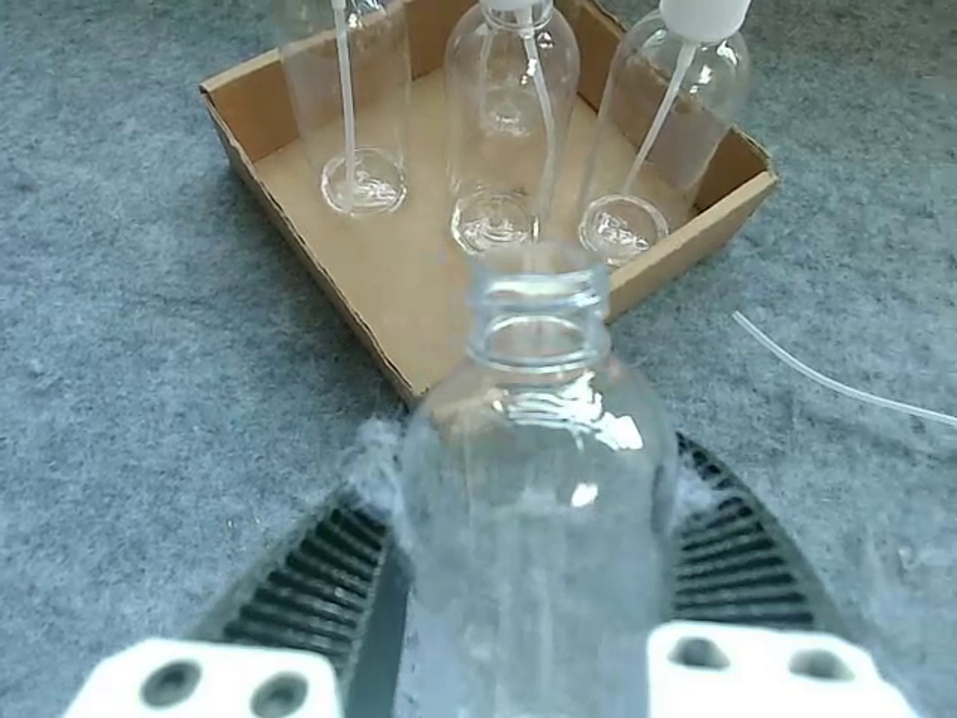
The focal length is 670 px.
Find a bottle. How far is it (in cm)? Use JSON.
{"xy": [513, 60], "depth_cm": 19.5}
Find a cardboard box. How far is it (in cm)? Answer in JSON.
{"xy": [394, 272], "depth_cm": 26.6}
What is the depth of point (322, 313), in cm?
25.8
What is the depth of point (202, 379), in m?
0.244
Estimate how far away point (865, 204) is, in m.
0.293
